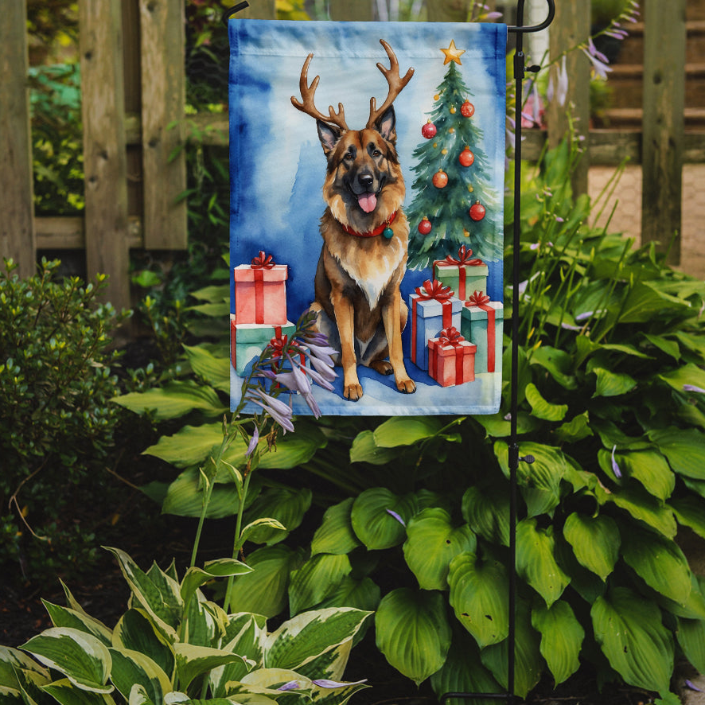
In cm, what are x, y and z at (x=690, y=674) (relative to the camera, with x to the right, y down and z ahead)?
(89, 85, 224)

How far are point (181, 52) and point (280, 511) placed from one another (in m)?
2.12

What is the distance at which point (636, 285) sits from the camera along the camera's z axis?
2547 millimetres

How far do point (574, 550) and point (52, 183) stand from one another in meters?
2.88

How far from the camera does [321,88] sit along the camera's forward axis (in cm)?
186

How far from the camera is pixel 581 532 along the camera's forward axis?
2188 mm

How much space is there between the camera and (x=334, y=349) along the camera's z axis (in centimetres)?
188

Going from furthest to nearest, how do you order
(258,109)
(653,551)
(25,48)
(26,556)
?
1. (25,48)
2. (26,556)
3. (653,551)
4. (258,109)

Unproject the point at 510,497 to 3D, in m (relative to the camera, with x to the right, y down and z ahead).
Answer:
(0.39, 0.36, 2.10)

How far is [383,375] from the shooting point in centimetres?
196

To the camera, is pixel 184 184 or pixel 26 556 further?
pixel 184 184

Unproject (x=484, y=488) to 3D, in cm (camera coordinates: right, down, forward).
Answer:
(36, 38, 234)

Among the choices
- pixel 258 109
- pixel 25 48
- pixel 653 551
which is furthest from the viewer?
pixel 25 48

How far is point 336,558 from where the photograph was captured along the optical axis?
2175mm

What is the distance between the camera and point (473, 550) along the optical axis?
2170 millimetres

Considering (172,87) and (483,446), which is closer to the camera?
(483,446)

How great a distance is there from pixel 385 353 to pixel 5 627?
138cm

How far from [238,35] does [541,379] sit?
4.33 ft

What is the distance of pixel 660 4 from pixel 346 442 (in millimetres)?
2348

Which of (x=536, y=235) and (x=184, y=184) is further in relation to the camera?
(x=184, y=184)

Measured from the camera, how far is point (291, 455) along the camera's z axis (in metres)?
2.29

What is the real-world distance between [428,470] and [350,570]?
43cm

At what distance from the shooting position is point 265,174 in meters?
1.88
